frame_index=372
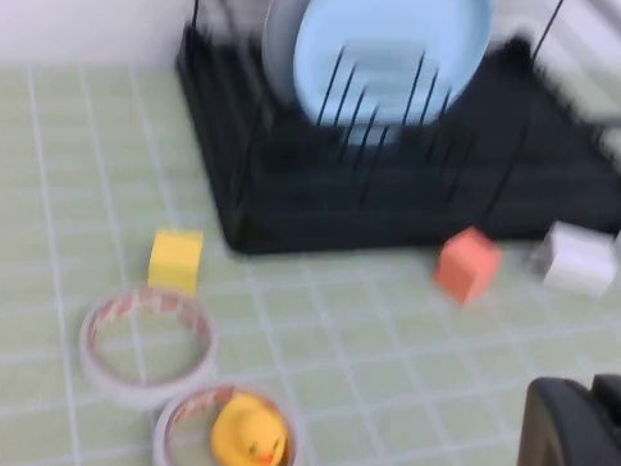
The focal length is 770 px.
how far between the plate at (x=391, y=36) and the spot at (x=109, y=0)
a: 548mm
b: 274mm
b: 274mm
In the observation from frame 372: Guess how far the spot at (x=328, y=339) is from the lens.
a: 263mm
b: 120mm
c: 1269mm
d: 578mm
d: 578mm
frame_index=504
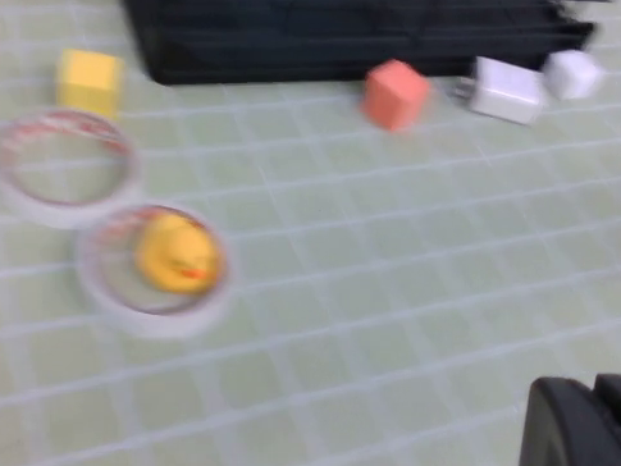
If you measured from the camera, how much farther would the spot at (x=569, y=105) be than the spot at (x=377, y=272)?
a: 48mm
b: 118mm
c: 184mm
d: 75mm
c: 184mm
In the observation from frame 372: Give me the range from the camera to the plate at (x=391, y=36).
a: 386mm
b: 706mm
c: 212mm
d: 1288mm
b: 706mm
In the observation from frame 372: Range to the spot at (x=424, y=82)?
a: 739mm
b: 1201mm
a: 739mm
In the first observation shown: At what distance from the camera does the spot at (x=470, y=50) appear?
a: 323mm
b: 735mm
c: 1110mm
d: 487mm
b: 735mm
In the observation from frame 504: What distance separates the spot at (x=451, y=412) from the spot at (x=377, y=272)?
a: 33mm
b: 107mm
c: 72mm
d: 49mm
b: 107mm
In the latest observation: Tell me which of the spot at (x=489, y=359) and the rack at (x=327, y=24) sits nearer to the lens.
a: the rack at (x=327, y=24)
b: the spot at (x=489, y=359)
b: the spot at (x=489, y=359)
